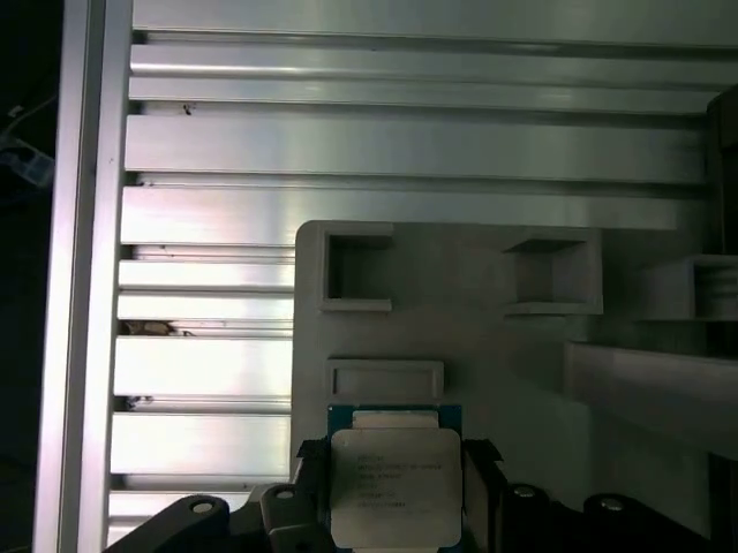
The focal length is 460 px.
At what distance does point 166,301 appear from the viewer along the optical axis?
9.48 inches

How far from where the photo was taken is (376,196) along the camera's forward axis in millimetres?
246

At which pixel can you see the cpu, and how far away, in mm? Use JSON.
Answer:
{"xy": [393, 491], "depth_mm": 142}

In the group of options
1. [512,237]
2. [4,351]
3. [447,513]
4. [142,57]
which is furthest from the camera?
[4,351]

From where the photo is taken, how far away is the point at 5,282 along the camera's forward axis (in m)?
1.038

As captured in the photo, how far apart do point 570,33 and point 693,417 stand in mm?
214

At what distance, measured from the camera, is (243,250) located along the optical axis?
9.60 inches

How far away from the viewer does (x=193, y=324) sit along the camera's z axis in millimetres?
241

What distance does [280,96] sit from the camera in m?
0.249

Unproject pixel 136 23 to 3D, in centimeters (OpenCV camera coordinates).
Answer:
(-12.8, -14.3, 24.9)

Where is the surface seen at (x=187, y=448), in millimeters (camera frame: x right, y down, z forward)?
(-94, 87, 235)

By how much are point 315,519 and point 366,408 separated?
0.060 meters

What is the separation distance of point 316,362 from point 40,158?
1139 millimetres

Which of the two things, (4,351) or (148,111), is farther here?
(4,351)

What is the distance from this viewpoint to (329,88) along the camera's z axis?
0.250 meters

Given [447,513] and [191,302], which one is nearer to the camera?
[447,513]

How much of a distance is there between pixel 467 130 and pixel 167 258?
6.98 inches

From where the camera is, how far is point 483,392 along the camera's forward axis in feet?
0.769
